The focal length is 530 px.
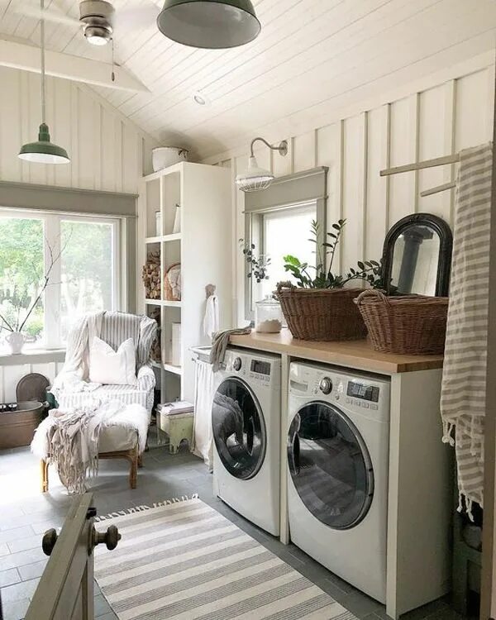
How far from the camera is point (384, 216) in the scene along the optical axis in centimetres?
298

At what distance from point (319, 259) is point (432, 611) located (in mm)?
2017

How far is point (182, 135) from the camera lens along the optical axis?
4.50 m

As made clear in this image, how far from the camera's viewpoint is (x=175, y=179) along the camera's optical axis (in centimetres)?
450

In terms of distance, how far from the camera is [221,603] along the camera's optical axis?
215 cm

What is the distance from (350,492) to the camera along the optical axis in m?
2.18

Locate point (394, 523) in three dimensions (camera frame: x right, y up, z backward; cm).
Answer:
(56, -81, -203)

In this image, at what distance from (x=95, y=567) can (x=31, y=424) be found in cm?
196

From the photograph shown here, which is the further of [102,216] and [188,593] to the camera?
[102,216]

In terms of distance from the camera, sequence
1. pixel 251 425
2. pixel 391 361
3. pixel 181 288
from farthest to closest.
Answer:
pixel 181 288 > pixel 251 425 > pixel 391 361

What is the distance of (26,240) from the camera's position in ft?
14.7

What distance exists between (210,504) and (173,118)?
2957 mm

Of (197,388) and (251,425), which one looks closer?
(251,425)

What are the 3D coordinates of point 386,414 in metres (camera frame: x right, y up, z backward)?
(0.53, -0.40, -2.03)

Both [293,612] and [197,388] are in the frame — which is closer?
[293,612]

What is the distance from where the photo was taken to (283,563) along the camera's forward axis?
2443 mm

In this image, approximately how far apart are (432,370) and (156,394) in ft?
10.1

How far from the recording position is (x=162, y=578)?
2.33 meters

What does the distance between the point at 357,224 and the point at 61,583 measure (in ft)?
8.98

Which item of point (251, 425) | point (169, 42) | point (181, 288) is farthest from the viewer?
point (181, 288)

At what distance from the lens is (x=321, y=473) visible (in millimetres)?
2316

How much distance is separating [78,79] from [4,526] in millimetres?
2984

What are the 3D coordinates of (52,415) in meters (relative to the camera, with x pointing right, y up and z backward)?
(-1.20, -0.65, -3.26)
